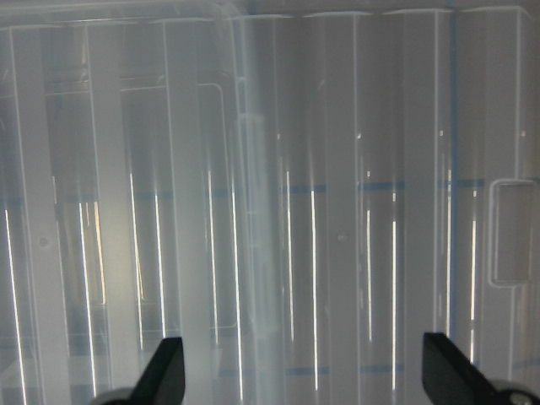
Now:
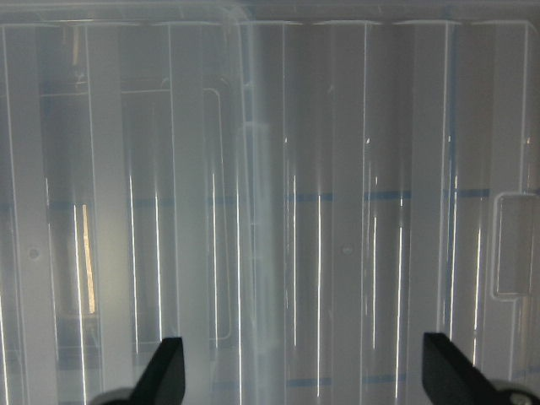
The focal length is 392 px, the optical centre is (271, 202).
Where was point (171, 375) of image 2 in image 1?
on the gripper
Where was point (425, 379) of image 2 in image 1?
on the gripper
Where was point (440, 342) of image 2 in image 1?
on the gripper
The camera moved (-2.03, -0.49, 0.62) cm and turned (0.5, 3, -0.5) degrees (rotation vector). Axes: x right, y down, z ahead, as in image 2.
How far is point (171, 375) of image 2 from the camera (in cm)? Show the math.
Same point in image 1: it moves with the camera, so can't triangulate
Estimated depth ≈ 12.9 cm
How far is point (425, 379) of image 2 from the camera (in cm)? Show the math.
Same point in image 1: it moves with the camera, so can't triangulate
Estimated depth ≈ 14.4 cm
